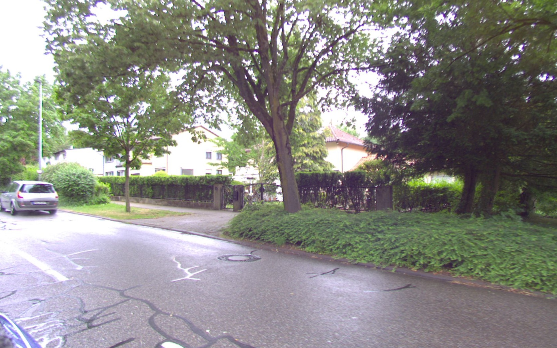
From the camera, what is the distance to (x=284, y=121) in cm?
968

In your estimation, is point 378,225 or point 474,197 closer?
point 378,225

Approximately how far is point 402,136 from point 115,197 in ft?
73.4

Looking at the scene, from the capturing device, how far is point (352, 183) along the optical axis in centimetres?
1270

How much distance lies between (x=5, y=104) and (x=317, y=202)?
119 feet

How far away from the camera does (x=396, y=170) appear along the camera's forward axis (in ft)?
42.1

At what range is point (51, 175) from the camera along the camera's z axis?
23195 mm

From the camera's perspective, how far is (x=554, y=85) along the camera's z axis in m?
9.13

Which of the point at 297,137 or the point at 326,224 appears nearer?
the point at 326,224

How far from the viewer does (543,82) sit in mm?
9081

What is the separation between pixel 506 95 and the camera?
8248mm

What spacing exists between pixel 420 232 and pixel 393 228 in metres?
0.70

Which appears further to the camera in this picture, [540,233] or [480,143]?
[480,143]

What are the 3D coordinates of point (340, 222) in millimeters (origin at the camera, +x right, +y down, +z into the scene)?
(1521, 1147, 8044)

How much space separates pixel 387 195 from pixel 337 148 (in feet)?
65.6

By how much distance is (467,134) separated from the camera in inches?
376

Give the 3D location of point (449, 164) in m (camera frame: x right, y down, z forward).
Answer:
(6.07, -0.33, 11.58)

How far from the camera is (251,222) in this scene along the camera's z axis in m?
9.71

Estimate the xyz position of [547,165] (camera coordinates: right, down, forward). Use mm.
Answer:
(10010, -313, 12059)

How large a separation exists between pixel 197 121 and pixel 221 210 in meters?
5.15

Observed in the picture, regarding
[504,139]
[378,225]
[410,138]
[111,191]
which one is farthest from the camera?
[111,191]

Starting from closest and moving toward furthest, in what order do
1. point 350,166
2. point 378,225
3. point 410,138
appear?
point 378,225
point 410,138
point 350,166

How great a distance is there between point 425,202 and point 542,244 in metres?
11.2
